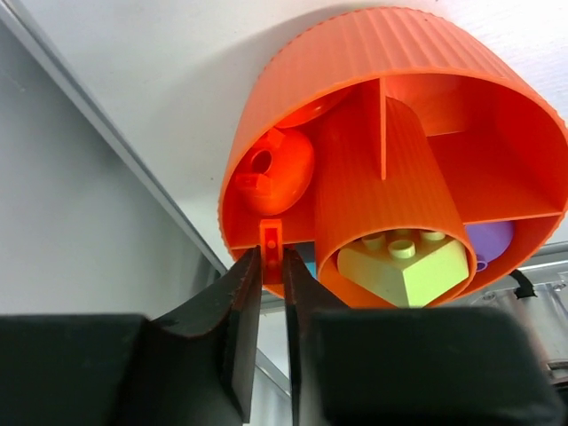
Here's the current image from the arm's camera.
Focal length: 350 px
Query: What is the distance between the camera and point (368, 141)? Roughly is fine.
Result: 150 millimetres
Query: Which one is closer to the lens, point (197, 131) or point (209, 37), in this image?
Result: point (209, 37)
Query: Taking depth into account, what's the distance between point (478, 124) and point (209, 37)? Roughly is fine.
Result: 154 millimetres
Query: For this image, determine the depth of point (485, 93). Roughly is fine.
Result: 177 millimetres
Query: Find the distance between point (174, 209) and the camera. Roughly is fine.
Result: 340 millimetres
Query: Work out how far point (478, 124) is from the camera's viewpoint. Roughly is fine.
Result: 189 millimetres
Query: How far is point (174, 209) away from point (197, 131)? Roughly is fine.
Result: 130 millimetres
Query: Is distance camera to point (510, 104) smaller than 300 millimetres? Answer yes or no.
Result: yes
